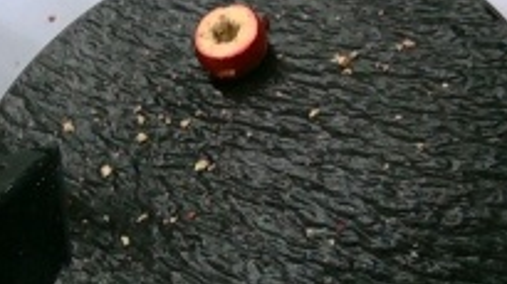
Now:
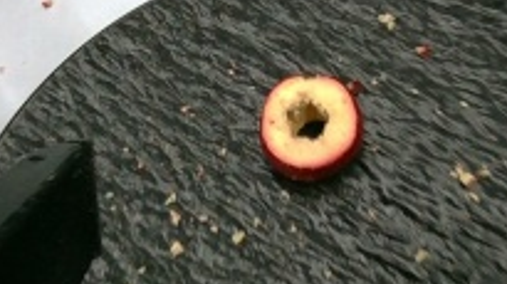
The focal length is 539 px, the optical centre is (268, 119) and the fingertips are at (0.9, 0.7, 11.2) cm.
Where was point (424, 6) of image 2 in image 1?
out of view
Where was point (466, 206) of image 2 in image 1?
[343, 79]
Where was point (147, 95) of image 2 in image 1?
[121, 49]
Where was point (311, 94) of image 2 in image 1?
[228, 15]
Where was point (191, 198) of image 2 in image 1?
[152, 104]
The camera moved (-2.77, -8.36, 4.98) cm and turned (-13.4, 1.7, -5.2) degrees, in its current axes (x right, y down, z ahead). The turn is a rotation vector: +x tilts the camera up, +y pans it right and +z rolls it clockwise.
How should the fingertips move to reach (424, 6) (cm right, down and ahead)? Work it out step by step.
In image 1: out of view, so can't triangulate
Depth ≈ 16.1 cm
Right of the camera = (x − centre x) × depth ÷ focal length = (424 − 268) × 16.1 ÷ 539 = 4.7 cm
Down from the camera = (y − centre y) × depth ÷ focal length = (6 − 119) × 16.1 ÷ 539 = -3.4 cm
Offset = (right, down, depth) − fingertips = (4.7, -3.4, 16.1) − (0.9, 0.7, 11.2) = (3.8, -4.1, 4.9) cm
Would the fingertips close on that exact spot? no
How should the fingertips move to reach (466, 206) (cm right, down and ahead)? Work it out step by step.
In image 1: (343, 79)
Lens distortion: small
Corrected for the turn = (343, 79) rotated by (13.4, -1.7, 5.2) degrees = (339, -45)
Parallax in y = -45 − 206 = -251 px
Pixels from centre = -45 − 119 = -164 px
Depth = (focal length × move down − pixels from centre × move ahead) ÷ parallax = (539 × (-8.36) − (-164) × 4.98) ÷ (-251) = (-4506.04 − (-816.72)) ÷ (-251) = -3689.32 ÷ (-251) = 14.7 cm
Right of the camera = (x − centre x) × depth ÷ focal length = (466 − 268) × 14.7 ÷ 539 = 5.4 cm
Down from the camera = (y − centre y) × depth ÷ focal length = (206 − 119) × 14.7 ÷ 539 = 2.4 cm
Offset = (right, down, depth) − fingertips = (5.4, 2.4, 14.7) − (0.9, 0.7, 11.2) = (4.5, 1.7, 3.5) cm
Would the fingertips close on that exact spot? no
